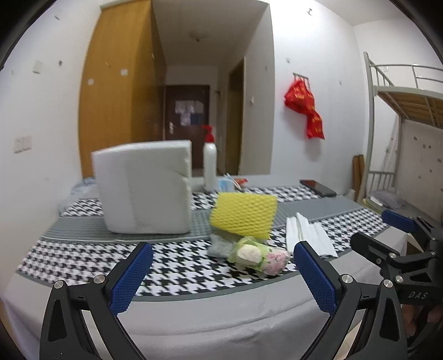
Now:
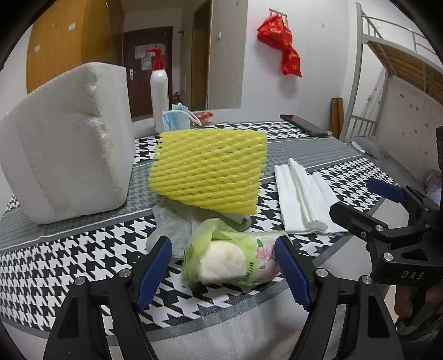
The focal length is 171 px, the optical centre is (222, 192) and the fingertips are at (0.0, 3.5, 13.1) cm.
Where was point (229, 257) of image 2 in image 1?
[252, 251]
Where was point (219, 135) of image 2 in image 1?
[252, 197]
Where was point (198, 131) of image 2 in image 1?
[241, 194]
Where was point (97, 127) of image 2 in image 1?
[186, 183]
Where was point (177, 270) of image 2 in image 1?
[223, 265]
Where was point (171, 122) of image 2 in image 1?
[224, 187]
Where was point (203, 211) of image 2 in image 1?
[240, 237]
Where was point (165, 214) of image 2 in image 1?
[218, 238]
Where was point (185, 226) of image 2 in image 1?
[229, 244]
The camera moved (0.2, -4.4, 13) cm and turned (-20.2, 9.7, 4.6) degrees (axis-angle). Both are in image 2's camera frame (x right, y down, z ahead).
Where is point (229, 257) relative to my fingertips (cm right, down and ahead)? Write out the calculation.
In image 1: (252, 251)
Lens distortion: small
With the camera's turn undone = (252, 251) rotated by (20.2, -9.7, -4.6) degrees = (224, 187)
Parallax in y = 187 - 257 = -70 px
Pixels from centre = 187 - 192 = -5 px
Depth = (focal length * move down - pixels from centre * move ahead) / parallax = (171 * (-4.4) - (-5) * 13) / (-70) = (-752.4 - (-65)) / (-70) = -687.4 / (-70) = 9.8 cm
Right of the camera ~ 0.4 cm
Down from the camera ~ 3.9 cm
From the fingertips = (right, down, depth) - fingertips = (0.4, 3.9, 9.8) - (0.0, 3.5, 13.1) = (0.4, 0.4, -3.3) cm
Would the fingertips close on that exact spot? maybe
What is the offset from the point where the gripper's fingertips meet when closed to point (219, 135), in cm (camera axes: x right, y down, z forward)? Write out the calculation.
In image 1: (252, 197)
Lens distortion: small
With the camera's turn undone = (252, 197) rotated by (20.2, -9.7, -4.6) degrees = (221, 134)
Parallax in x = 221 - 219 = 2 px, too small to triangulate
Depth ~ 14.5 cm
Right of the camera ~ -0.3 cm
Down from the camera ~ -5.1 cm
From the fingertips = (right, down, depth) - fingertips = (-0.3, -5.1, 14.5) - (0.0, 3.5, 13.1) = (-0.3, -8.6, 1.4) cm
Would the fingertips close on that exact spot? no
